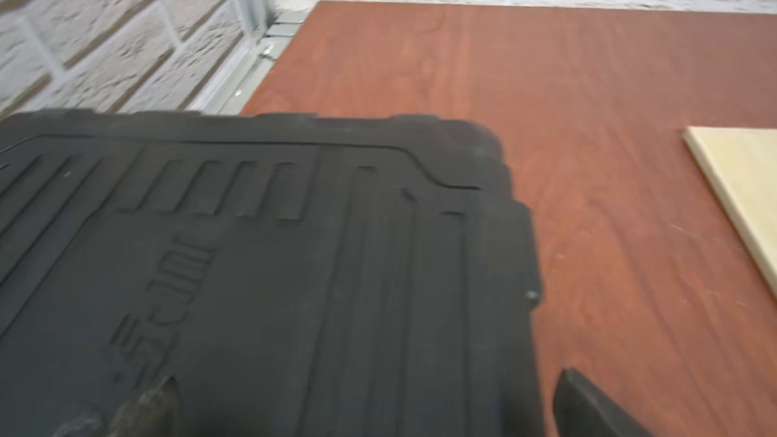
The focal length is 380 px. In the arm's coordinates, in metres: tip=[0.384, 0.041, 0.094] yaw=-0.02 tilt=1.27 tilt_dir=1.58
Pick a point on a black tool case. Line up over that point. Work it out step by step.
Black tool case: pixel (295, 261)
Where the gripper would land: (375, 399)
Error right in the picture ≈ -0.029 m
Error up in the picture ≈ 0.043 m
Picture right, in the arm's axes = (cos(yaw), sin(yaw)) = (cos(-0.02), sin(-0.02)) = (1.000, -0.020)
Picture up, in the arm's axes = (-sin(yaw), cos(yaw)) = (0.020, 1.000)
Move = error right × picture right + error up × picture up = -0.029 × (1.000, -0.020) + 0.043 × (0.020, 1.000) = (-0.028, 0.044) m
Goal = tip + move = (0.384, 0.041) + (-0.028, 0.044) = (0.356, 0.085) m
Distance to move = √((-0.028)² + 0.044²) = 0.052 m
Lined up already (within 0.02 m)? 0.052 ≥ 0.02, so no
